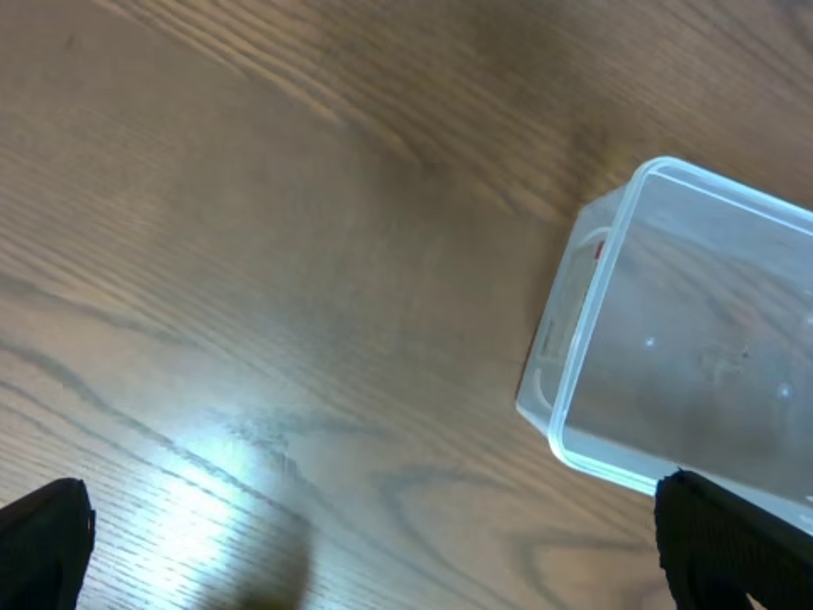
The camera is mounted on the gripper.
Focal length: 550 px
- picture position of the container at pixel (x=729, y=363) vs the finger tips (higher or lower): higher
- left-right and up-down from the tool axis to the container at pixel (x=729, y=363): 26.0 cm to the right, 15.2 cm down
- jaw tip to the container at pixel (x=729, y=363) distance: 41.8 cm
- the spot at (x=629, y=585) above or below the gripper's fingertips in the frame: below
